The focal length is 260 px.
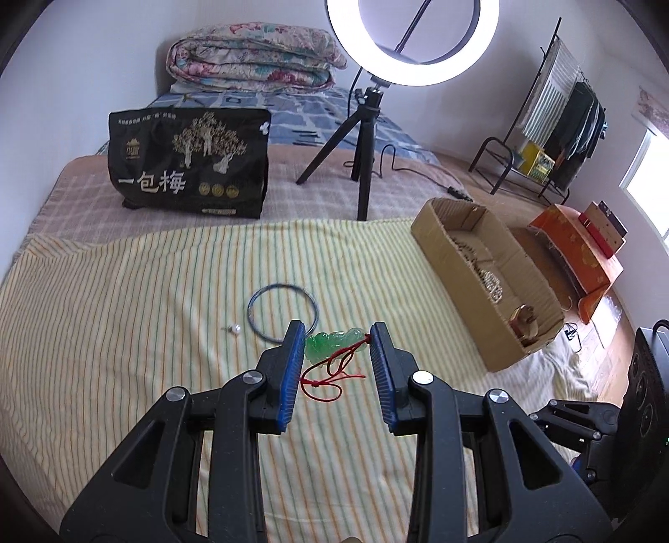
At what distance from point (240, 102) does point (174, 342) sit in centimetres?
82.1

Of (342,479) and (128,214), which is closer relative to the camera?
(342,479)

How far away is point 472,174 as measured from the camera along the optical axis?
5.783ft

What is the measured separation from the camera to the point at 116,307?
0.194 metres

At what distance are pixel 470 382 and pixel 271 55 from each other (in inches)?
45.40

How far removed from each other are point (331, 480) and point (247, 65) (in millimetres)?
1184

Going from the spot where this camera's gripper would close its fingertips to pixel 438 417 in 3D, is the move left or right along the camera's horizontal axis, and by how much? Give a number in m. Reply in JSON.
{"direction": "right", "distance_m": 0.029}

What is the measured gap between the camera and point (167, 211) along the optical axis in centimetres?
30.1

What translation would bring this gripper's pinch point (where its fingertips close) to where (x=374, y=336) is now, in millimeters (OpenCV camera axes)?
(18, -2, -20)

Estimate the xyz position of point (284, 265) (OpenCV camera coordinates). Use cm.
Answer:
(-5.7, 0.2, 29.1)

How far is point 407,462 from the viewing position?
0.578ft

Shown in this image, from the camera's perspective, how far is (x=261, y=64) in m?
0.773

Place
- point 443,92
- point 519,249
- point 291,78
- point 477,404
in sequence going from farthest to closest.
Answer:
point 443,92 > point 291,78 > point 519,249 > point 477,404

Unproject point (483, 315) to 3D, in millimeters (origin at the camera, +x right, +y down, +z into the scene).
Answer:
(174, 61, 263)

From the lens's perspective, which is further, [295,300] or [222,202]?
[222,202]

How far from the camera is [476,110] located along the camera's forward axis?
5.177ft

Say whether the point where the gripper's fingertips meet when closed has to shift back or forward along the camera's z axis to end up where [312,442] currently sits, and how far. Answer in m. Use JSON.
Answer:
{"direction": "forward", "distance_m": 0.045}

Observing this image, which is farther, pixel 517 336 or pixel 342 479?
pixel 517 336

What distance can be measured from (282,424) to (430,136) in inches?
83.38

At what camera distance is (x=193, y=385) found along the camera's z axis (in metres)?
0.179

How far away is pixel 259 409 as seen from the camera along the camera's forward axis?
2.68 inches

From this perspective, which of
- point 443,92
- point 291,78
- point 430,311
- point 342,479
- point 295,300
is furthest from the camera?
point 443,92

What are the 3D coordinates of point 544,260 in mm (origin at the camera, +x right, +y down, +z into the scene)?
(1304, -19, 1221)

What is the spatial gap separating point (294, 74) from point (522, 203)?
204.5 cm

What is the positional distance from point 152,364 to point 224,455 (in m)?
0.194

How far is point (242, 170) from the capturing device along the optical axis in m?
0.279

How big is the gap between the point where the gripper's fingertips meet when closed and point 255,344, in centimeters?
12.4
